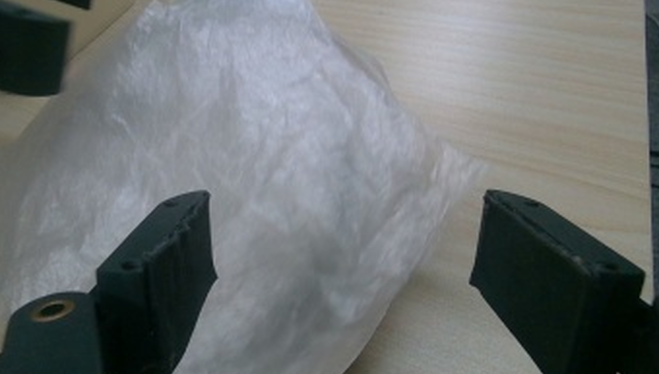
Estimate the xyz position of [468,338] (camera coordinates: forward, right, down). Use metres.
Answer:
(0.162, 0.052, 0.057)

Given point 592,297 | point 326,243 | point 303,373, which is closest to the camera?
point 592,297

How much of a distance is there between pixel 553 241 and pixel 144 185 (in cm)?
19.4

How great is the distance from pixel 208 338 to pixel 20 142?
0.579ft

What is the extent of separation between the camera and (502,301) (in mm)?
87

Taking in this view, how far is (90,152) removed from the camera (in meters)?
0.231

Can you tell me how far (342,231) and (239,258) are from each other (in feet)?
0.156

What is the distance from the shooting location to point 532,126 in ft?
0.737

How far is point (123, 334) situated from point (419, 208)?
0.492 feet

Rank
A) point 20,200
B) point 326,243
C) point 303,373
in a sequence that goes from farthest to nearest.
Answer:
point 20,200 > point 326,243 > point 303,373

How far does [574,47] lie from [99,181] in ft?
0.941

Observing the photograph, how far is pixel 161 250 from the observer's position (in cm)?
7.0

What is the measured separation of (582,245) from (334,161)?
14.3 cm

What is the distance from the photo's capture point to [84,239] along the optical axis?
7.71 inches

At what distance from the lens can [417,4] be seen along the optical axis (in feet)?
0.991

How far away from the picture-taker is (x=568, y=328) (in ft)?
0.232

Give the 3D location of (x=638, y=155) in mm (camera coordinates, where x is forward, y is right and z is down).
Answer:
(210, 148, -15)

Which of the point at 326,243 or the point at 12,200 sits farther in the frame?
the point at 12,200

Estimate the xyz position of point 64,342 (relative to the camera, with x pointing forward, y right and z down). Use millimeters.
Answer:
(55, -36, 21)

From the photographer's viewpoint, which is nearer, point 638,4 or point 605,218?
point 605,218

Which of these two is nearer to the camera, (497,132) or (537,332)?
(537,332)

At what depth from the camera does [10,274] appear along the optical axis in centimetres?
18.6

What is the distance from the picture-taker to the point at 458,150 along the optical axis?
0.714 feet
